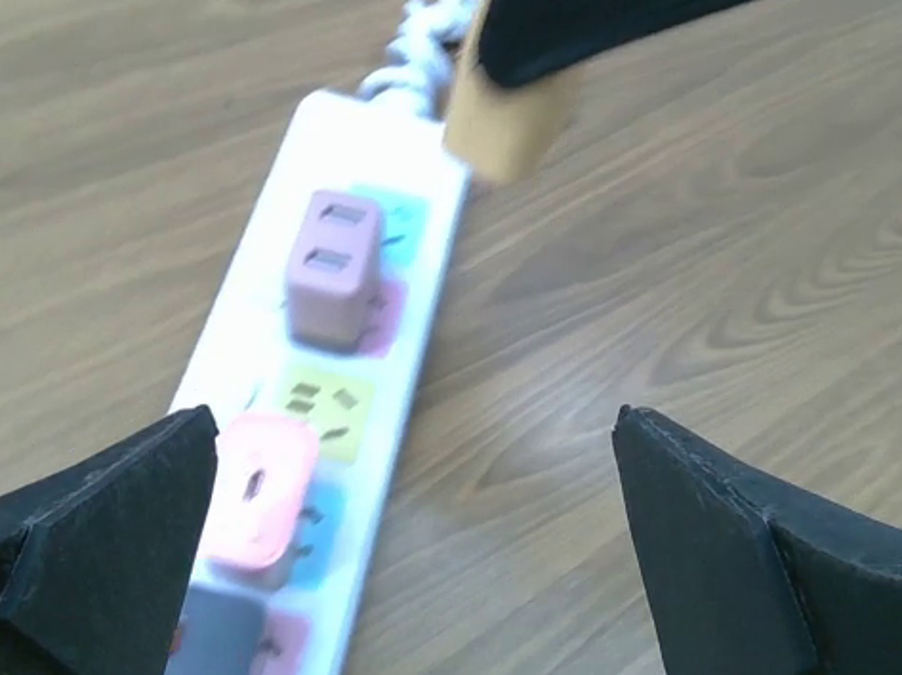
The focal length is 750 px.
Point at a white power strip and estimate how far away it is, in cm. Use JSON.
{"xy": [374, 149], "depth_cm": 31.5}
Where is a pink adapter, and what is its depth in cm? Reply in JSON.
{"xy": [332, 277], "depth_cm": 23.2}
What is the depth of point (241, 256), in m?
0.281
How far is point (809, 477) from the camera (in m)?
0.310
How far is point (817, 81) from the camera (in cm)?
43.0
